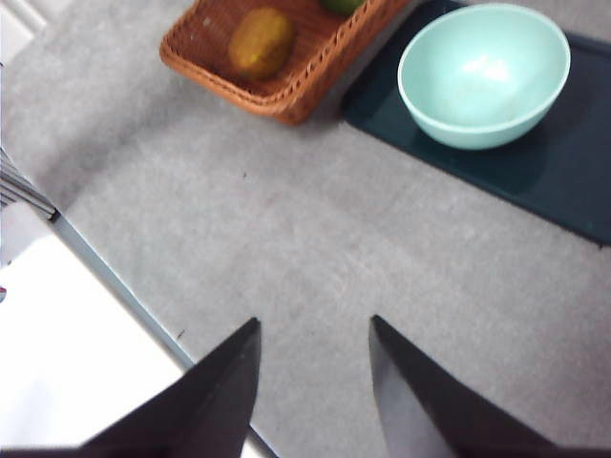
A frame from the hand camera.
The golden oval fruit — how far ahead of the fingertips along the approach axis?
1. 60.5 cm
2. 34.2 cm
2.
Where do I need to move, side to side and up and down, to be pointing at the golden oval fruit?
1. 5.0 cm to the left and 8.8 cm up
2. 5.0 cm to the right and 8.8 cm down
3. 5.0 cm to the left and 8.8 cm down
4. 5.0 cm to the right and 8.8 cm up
1.
